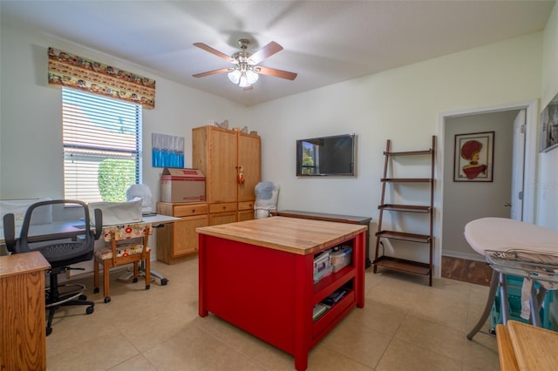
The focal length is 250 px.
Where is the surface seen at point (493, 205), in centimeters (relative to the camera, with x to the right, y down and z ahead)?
(325, 31, 371)

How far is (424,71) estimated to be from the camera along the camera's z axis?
10.2 feet

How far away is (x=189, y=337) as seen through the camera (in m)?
1.84

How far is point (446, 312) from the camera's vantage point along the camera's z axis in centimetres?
223

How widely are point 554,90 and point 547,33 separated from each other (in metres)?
0.76

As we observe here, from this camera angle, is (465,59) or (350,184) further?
(350,184)

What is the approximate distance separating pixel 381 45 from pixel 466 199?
2.84 meters

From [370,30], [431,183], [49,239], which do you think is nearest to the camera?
[49,239]

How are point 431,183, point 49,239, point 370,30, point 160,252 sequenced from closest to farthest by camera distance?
point 49,239, point 370,30, point 431,183, point 160,252

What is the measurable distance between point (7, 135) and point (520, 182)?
5396mm

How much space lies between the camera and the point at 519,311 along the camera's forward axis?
1.83 metres

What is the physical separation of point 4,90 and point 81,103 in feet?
2.02

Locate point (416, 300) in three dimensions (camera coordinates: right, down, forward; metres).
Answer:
(1.39, 1.16, 2.48)

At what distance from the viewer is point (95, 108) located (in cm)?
305

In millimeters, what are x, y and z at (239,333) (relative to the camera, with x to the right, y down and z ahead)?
(-306, 1141, 1895)

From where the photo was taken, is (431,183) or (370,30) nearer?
(370,30)

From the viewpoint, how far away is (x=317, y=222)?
2.43 meters

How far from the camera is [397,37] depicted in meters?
2.59

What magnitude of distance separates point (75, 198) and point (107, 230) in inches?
38.3

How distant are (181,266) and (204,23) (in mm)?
2936

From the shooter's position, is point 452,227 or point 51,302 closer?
point 51,302

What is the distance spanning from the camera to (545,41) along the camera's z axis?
2361 millimetres

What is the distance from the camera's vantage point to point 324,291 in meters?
1.74
